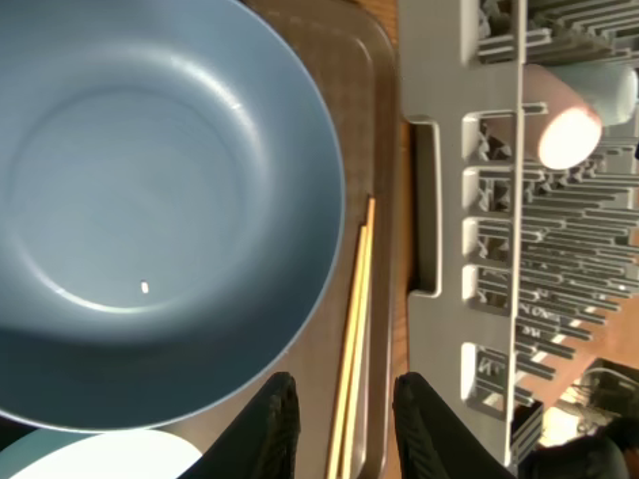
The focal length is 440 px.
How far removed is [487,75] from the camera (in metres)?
0.302

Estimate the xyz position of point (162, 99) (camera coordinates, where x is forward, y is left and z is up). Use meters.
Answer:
(0.234, 0.081, 0.073)

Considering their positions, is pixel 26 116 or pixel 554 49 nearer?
pixel 26 116

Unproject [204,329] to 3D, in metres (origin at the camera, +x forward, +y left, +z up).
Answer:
(0.257, 0.065, -0.051)

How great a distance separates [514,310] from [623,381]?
334.2 centimetres

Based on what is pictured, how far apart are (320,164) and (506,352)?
216mm

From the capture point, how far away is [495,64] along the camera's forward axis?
0.973 feet

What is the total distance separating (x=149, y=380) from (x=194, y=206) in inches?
3.73

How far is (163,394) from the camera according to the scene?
8.70 inches

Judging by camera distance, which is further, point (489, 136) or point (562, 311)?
point (562, 311)

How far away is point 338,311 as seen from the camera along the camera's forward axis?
0.345 metres

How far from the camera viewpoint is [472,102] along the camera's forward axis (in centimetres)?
31.5

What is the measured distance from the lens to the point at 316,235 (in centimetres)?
26.9

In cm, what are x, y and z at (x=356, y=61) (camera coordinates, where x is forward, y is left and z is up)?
(31.9, -2.7, 12.9)

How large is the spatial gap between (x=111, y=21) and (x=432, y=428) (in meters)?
0.212

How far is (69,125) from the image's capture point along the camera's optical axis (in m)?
0.210

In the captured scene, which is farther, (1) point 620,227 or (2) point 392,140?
(1) point 620,227

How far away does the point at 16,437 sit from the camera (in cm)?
21.7

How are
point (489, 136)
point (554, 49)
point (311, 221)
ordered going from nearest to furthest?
point (311, 221)
point (489, 136)
point (554, 49)

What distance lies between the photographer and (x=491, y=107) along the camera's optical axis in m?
0.306

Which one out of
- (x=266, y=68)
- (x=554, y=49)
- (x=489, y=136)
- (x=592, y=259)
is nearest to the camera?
(x=266, y=68)

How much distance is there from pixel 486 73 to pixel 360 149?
0.104 meters

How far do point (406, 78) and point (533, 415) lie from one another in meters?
0.526
